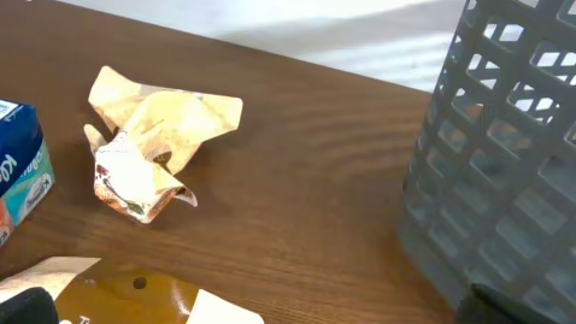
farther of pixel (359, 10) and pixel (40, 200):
pixel (359, 10)
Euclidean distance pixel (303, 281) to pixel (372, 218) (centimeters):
10.4
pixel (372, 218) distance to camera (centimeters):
36.2
